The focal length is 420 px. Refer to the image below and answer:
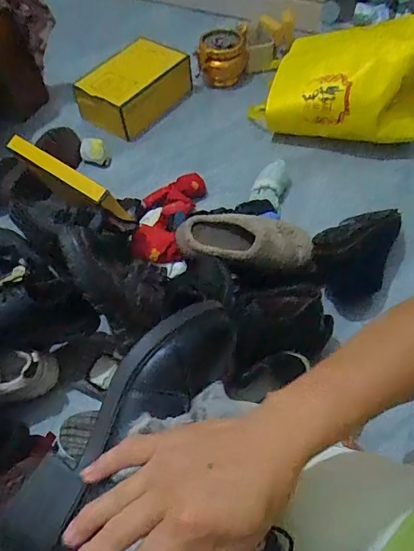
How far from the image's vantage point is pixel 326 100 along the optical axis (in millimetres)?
979

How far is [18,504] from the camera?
624mm

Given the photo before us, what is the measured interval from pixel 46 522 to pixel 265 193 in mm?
744

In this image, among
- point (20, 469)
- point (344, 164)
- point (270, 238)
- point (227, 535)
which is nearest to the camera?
point (227, 535)

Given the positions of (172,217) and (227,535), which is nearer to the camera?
(227,535)

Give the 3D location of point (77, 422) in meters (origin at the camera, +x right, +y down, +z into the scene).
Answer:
(-0.224, 0.256, 0.731)

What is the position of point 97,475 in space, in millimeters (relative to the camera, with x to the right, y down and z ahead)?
(-73, 133, 280)

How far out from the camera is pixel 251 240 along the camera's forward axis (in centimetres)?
81.8

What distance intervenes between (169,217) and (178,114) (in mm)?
488

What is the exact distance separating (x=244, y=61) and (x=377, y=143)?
44.7 centimetres

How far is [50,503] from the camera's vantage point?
0.630 m

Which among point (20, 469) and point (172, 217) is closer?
point (20, 469)

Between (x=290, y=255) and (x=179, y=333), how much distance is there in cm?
49.1

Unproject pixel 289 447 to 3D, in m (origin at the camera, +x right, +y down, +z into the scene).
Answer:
(0.052, 0.108, 0.261)

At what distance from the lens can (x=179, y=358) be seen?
0.332m

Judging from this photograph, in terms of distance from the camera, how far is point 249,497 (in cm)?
24.2

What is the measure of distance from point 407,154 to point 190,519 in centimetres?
103.8

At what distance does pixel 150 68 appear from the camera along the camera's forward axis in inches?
50.87

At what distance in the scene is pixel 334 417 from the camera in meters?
0.271

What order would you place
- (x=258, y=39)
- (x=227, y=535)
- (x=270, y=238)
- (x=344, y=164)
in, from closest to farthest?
(x=227, y=535) < (x=270, y=238) < (x=344, y=164) < (x=258, y=39)

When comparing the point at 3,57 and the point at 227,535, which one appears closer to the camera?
the point at 227,535

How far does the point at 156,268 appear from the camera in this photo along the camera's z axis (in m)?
0.772

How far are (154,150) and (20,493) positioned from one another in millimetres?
894
